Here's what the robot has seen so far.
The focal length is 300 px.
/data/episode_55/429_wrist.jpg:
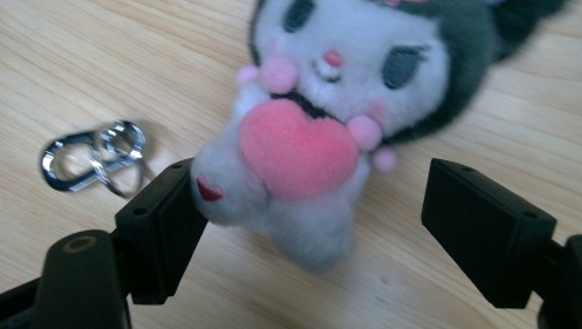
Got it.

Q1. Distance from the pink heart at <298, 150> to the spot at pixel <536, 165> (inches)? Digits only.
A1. 4.4

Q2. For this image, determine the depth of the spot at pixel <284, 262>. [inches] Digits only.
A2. 5.2

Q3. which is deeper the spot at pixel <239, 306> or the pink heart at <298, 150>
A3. spot at pixel <239, 306>

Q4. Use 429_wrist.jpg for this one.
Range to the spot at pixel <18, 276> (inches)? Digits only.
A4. 5.3

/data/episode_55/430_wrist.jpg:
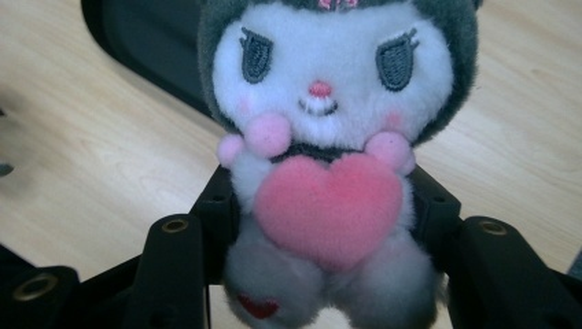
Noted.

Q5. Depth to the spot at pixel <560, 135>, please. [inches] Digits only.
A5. 11.0

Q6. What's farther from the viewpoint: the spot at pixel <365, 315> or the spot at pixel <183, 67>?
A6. spot at pixel <183, 67>

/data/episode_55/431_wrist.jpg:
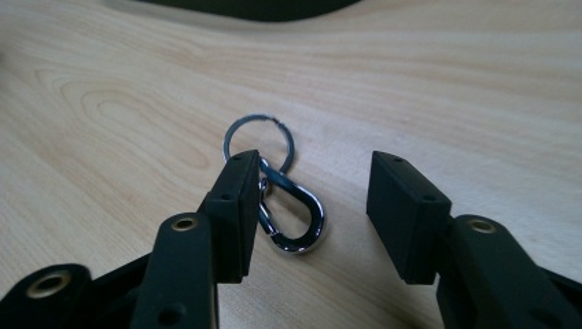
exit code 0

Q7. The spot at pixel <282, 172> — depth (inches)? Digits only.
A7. 5.0

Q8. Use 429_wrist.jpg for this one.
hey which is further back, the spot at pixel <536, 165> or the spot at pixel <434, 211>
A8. spot at pixel <536, 165>

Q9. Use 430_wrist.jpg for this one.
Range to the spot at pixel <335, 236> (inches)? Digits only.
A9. 2.7

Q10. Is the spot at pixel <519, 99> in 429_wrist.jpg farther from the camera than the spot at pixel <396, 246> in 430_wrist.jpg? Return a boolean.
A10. True

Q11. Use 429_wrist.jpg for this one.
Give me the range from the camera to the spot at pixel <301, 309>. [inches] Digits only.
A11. 5.2

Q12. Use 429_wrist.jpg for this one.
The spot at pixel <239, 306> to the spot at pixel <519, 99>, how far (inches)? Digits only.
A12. 5.8

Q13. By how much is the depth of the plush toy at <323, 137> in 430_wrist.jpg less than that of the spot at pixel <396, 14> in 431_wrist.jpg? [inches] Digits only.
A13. 3.1

